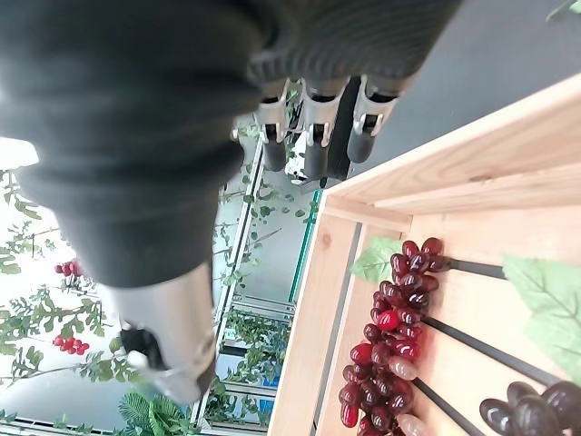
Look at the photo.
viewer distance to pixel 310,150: 17.3 cm
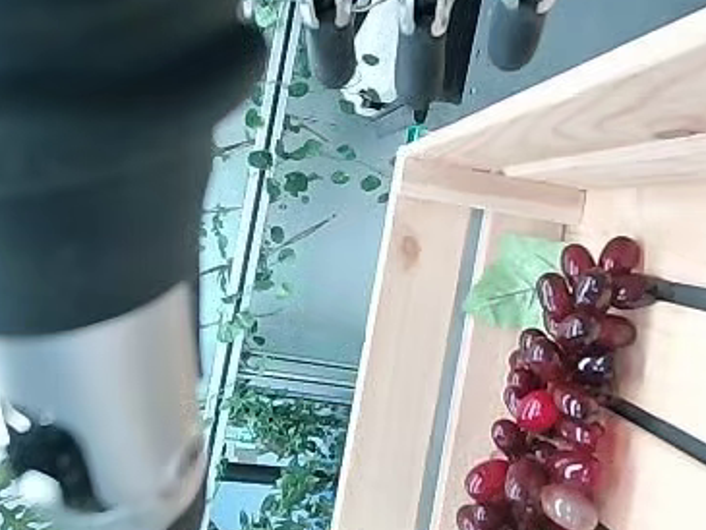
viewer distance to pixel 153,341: 6.7 cm
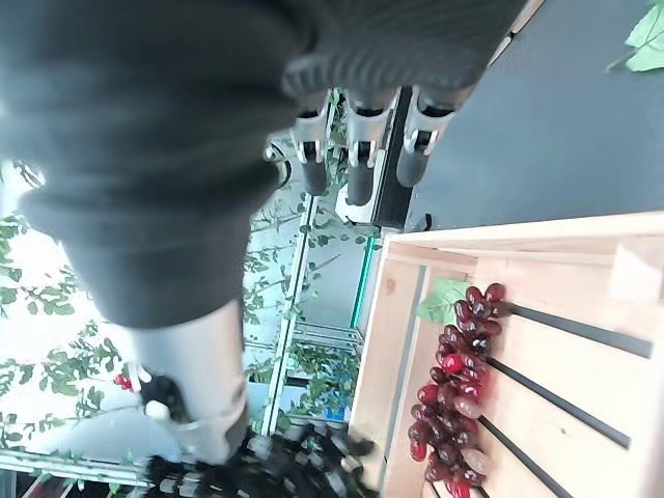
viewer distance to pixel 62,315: 112.8 cm
